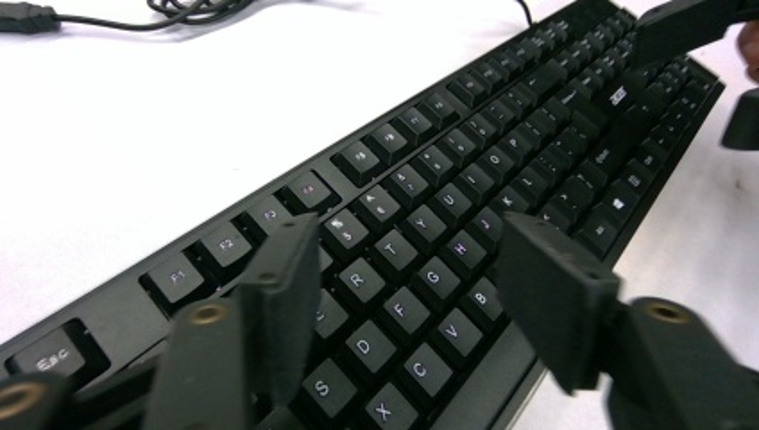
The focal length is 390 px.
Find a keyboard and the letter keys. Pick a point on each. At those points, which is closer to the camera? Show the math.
Keyboard: pixel (620, 97), depth ≈ 25.1 cm
Letter keys: pixel (441, 278), depth ≈ 15.1 cm
Depths: 15.1 < 25.1
Closer to the camera: letter keys
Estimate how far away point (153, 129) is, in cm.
17.9
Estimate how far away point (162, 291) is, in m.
0.124
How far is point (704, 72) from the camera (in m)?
0.291
